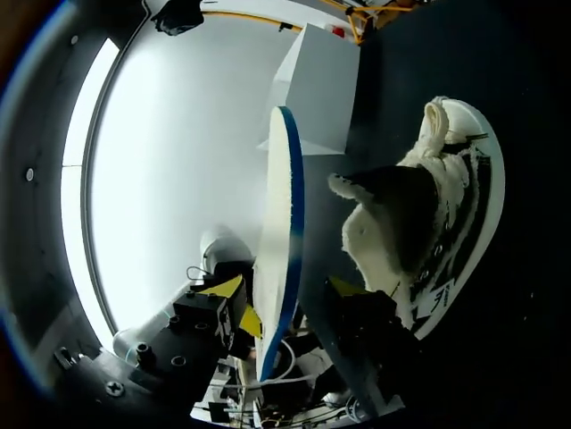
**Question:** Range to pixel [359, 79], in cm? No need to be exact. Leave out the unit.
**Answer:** 31

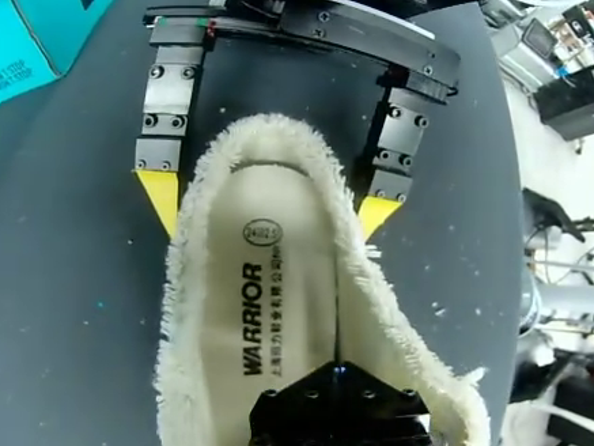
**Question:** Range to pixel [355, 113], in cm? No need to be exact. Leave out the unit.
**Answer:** 18

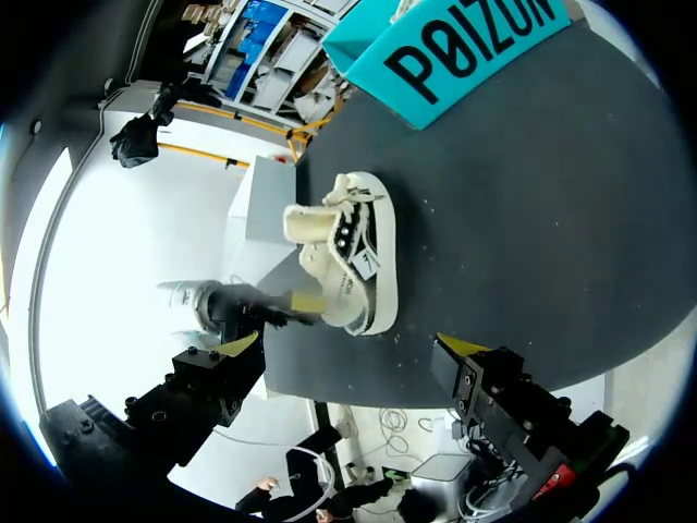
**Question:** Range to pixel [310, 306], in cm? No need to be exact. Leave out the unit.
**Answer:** 28

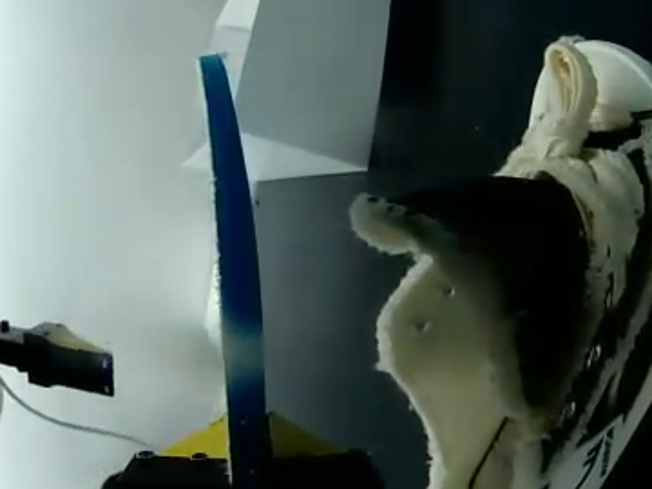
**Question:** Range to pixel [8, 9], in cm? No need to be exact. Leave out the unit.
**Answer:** 95

